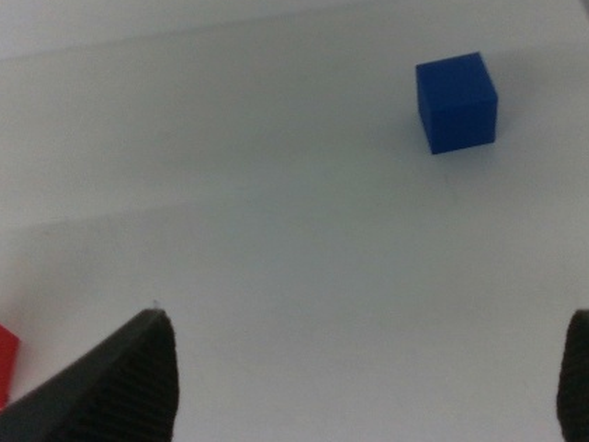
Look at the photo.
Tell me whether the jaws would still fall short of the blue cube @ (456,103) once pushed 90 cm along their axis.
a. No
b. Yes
a

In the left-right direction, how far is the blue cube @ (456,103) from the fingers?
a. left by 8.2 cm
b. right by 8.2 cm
b

